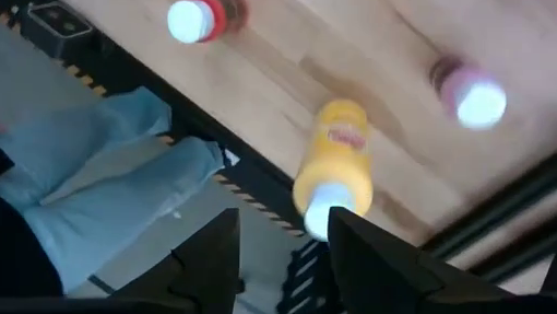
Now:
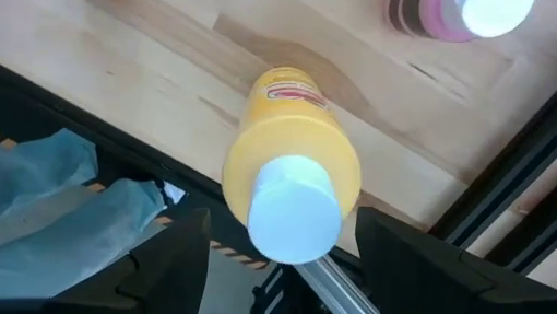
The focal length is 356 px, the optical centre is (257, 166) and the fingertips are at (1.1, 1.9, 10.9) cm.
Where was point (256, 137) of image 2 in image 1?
[319, 166]
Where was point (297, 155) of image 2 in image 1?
[338, 184]
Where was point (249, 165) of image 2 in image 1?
[311, 185]
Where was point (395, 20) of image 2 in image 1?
[431, 82]
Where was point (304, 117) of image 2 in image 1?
[346, 160]
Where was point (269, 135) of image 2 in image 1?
[326, 167]
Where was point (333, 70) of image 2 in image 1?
[382, 105]
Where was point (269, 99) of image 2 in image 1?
[328, 138]
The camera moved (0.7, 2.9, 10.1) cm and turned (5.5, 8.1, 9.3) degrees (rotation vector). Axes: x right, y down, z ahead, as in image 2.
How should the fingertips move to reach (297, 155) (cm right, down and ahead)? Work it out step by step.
In image 1: (338, 184)
Lens distortion: small
With the camera's turn undone = (338, 184) rotated by (-5.5, -8.1, -9.3) degrees = (292, 208)
Disparity in y = 208 − 155 = 53 px
Pixels from centre = 208 − 166 = 42 px
Depth = (focal length × move down − pixels from centre × move ahead) ÷ disparity = (356 × 2.9 − 42 × 10.1) ÷ 53 = (1032.4 − 424.2) ÷ 53 = 608.2 ÷ 53 = 11.5 cm
Right of the camera = (x − centre x) × depth ÷ focal length = (297 − 257) × 11.5 ÷ 356 = 1.3 cm
Down from the camera = (y − centre y) × depth ÷ focal length = (155 − 166) × 11.5 ÷ 356 = -0.4 cm
From the fingertips = (right, down, depth) − fingertips = (1.3, -0.4, 11.5) − (1.1, 1.9, 10.9) = (0.2, -2.3, 0.6) cm
Is that point where the fingertips would close? no
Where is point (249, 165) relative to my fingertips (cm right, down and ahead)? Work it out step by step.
In image 1: (311, 185)
Lens distortion: small
With the camera's turn undone = (311, 185) rotated by (-5.5, -8.1, -9.3) degrees = (266, 214)
Disparity in y = 214 − 165 = 49 px
Pixels from centre = 214 − 166 = 48 px
Depth = (focal length × move down − pixels from centre × move ahead) ÷ disparity = (356 × 2.9 − 48 × 10.1) ÷ 49 = (1032.4 − 484.8) ÷ 49 = 547.6 ÷ 49 = 11.2 cm
Right of the camera = (x − centre x) × depth ÷ focal length = (249 − 257) × 11.2 ÷ 356 = -0.3 cm
Down from the camera = (y − centre y) × depth ÷ focal length = (165 − 166) × 11.2 ÷ 356 = 0.0 cm
From the fingertips = (right, down, depth) − fingertips = (-0.3, 0.0, 11.2) − (1.1, 1.9, 10.9) = (-1.4, -1.9, 0.3) cm
Is that point where the fingertips would close? maybe
